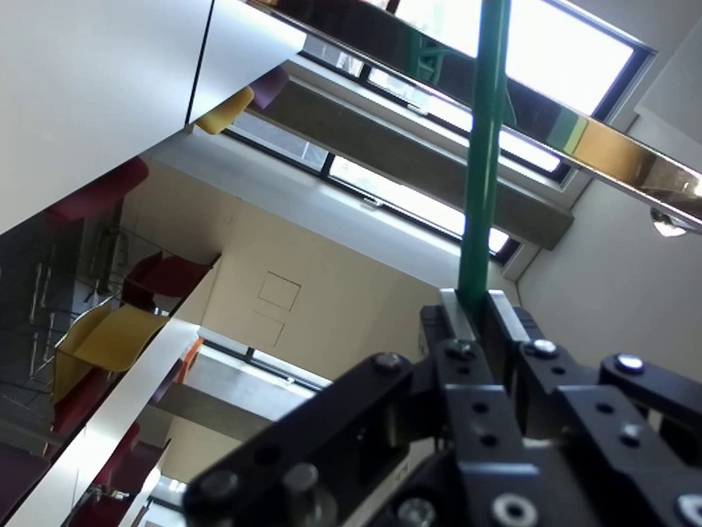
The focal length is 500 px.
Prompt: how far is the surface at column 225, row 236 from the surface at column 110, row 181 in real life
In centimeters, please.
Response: 195.6 cm

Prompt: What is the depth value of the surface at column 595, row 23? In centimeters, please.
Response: 306.3 cm

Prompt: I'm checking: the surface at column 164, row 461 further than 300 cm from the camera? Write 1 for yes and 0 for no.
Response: 1

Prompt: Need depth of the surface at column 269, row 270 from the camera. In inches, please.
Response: 138.6 in

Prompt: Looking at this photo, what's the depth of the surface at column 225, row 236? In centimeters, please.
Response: 345.8 cm

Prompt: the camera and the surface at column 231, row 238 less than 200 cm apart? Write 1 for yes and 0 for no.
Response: 0

